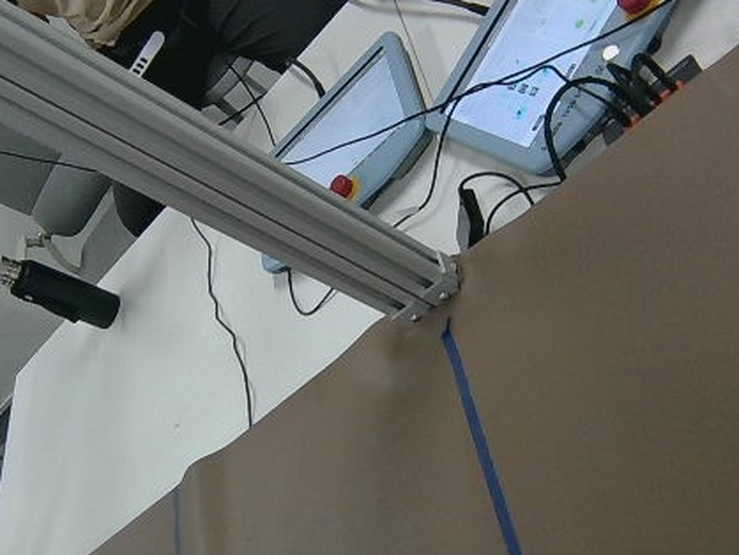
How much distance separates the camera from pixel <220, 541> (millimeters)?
791 millimeters
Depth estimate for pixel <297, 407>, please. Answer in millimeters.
781 millimeters
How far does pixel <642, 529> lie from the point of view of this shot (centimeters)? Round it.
49 centimeters
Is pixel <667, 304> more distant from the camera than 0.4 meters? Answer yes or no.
yes
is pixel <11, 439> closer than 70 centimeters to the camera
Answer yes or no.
no
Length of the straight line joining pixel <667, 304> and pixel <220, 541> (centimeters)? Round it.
48 centimeters
